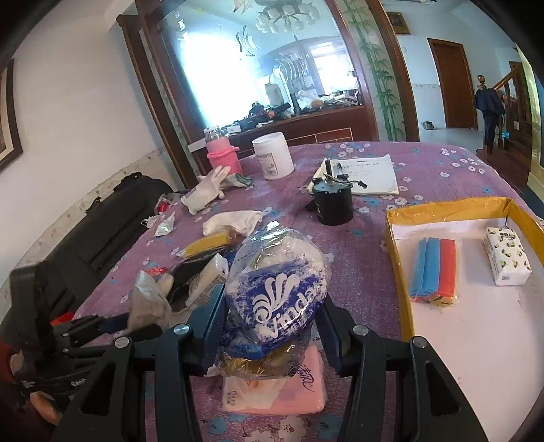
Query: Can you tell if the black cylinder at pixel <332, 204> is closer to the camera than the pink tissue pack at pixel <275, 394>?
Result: no
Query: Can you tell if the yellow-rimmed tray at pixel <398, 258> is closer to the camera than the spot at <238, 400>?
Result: no
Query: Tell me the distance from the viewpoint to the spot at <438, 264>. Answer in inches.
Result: Maybe 6.1in.
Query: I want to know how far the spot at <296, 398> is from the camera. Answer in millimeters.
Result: About 112mm from the camera.
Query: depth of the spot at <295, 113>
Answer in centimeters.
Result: The spot at <295, 113> sits about 112.3cm away.
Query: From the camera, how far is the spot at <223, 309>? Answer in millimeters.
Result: Maybe 101mm.
